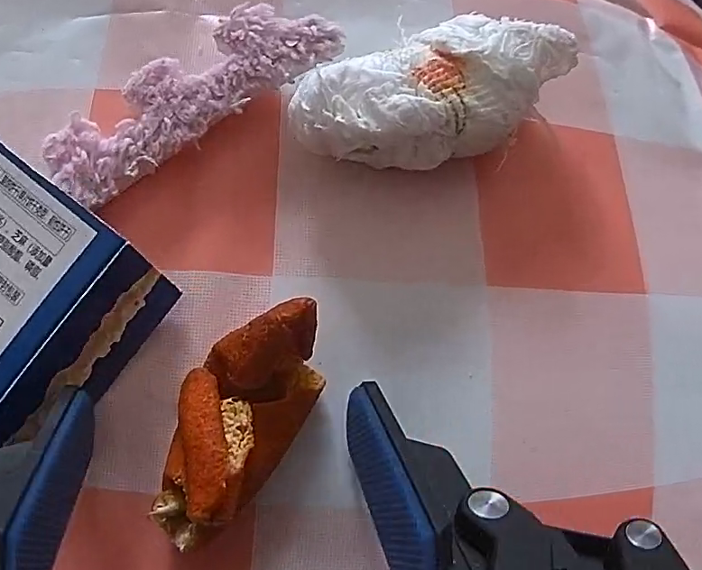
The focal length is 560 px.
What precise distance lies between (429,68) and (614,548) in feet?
0.370

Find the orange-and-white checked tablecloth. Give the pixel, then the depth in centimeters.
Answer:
[548, 367], 14.1 centimeters

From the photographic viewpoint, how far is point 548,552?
7.3 centimetres

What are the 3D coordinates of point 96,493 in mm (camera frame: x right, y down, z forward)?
(-57, 50, 113)

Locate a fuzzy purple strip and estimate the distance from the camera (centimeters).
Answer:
[187, 96], 13.4 centimeters

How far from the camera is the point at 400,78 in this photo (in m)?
0.129

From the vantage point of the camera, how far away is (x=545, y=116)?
0.545 feet

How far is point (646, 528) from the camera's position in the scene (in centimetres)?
7.7

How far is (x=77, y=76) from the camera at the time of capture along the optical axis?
14.3 centimetres

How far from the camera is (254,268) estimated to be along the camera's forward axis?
5.38 inches

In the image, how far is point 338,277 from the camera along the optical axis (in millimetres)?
140

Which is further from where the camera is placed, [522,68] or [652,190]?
[652,190]

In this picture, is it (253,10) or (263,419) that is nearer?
(263,419)

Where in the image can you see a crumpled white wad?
(421, 96)

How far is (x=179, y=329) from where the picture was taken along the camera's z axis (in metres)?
0.129

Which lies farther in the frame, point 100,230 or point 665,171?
point 665,171

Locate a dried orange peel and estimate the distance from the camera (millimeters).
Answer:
(241, 412), 110 millimeters

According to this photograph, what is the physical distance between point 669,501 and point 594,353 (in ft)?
0.172

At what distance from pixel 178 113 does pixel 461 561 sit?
11.9 centimetres

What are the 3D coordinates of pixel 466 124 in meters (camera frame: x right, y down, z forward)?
(0.030, -0.039, 0.134)

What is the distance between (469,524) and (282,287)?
7.7cm
